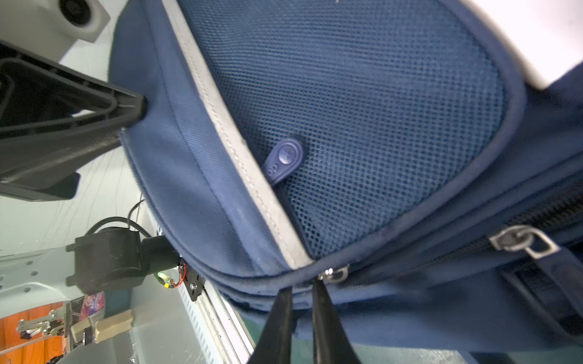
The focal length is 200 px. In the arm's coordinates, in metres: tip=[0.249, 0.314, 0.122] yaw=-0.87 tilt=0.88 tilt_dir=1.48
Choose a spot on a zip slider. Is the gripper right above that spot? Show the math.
Zip slider: at (335, 272)
Where the gripper would land: (296, 293)
Error right in the picture ≈ 0.020 m
Error up in the picture ≈ 0.013 m
Picture right, in the arm's axes = (cos(yaw), sin(yaw)) = (cos(-0.87), sin(-0.87)) = (0.645, -0.764)
Picture up, in the arm's axes = (-sin(yaw), cos(yaw)) = (0.764, 0.645)
Move = error right × picture right + error up × picture up = 0.020 × (0.645, -0.764) + 0.013 × (0.764, 0.645) = (0.023, -0.007) m
Target = tip + move = (0.249, 0.314) + (0.023, -0.007) = (0.272, 0.307) m
Length of the move = √(0.023² + (-0.007)²) = 0.024 m
Lined up (within 0.02 m)? 0.024 ≥ 0.02, so no
